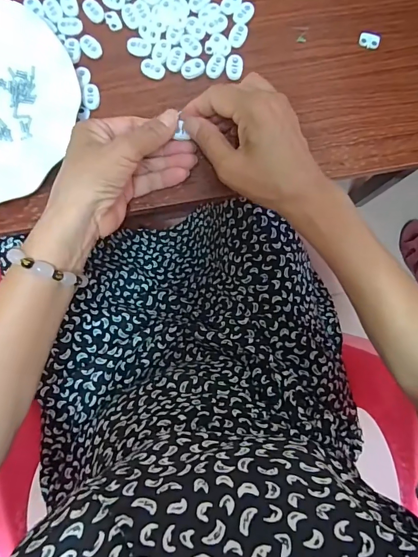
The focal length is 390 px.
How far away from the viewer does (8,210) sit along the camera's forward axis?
14.20 inches

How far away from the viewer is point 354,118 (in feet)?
1.22

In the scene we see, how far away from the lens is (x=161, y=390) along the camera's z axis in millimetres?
411

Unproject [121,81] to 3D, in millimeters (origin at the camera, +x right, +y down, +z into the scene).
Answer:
(-82, -186, 373)

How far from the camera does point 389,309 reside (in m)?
0.31

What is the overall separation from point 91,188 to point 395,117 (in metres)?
0.29

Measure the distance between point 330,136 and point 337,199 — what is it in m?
0.09

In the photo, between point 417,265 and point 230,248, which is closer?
point 230,248

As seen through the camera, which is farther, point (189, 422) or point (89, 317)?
point (89, 317)

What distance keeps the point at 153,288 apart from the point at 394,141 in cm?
34.9

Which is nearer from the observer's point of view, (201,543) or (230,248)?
(201,543)

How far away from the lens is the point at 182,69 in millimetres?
368

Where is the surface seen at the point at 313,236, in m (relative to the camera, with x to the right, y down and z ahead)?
(0.083, -0.033, 0.306)

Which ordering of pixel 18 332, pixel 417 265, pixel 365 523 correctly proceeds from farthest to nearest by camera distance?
pixel 417 265, pixel 18 332, pixel 365 523

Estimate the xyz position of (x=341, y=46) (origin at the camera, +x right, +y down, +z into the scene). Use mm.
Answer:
(127, -223, 375)

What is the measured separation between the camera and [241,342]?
445mm

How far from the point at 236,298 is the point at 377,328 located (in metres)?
0.19

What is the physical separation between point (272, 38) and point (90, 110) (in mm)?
185

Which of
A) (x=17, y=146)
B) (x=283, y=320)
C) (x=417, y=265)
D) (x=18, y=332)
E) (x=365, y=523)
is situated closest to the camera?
(x=365, y=523)

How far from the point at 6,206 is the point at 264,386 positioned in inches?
12.02

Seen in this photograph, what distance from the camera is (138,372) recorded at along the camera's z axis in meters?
0.46

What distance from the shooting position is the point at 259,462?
0.752ft

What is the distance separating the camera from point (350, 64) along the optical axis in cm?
37.5
